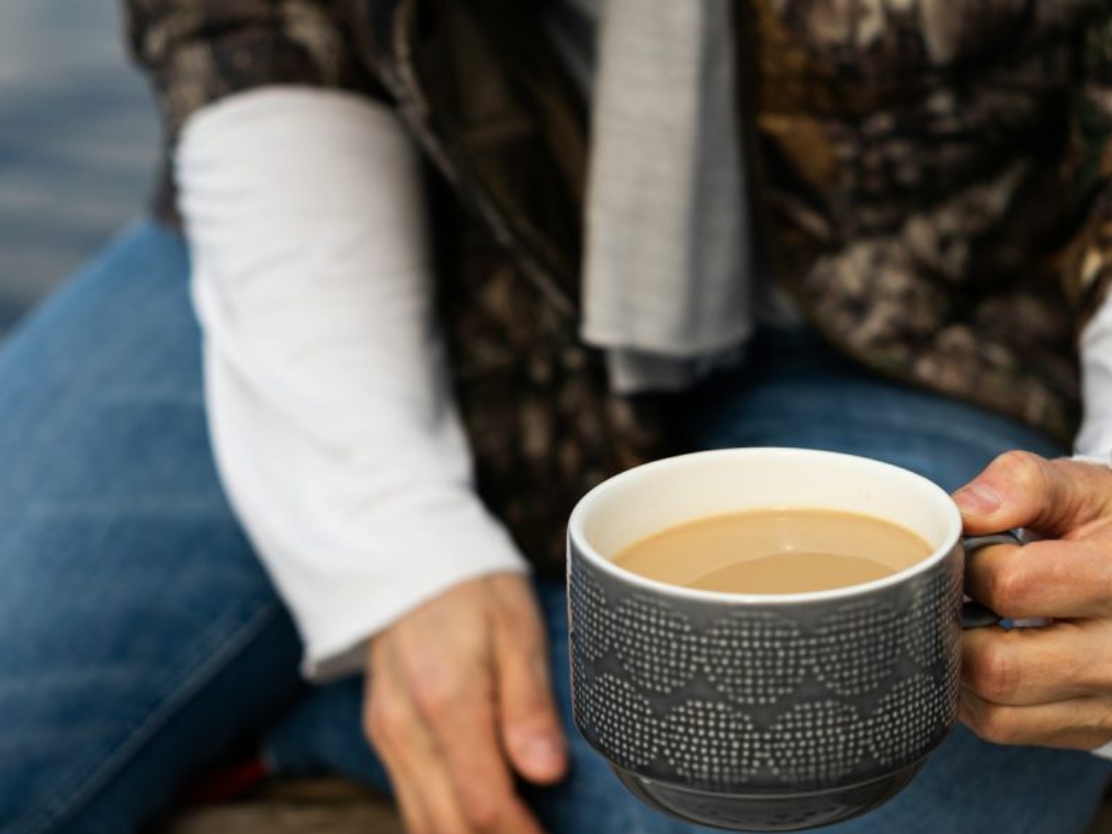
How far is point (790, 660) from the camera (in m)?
0.594
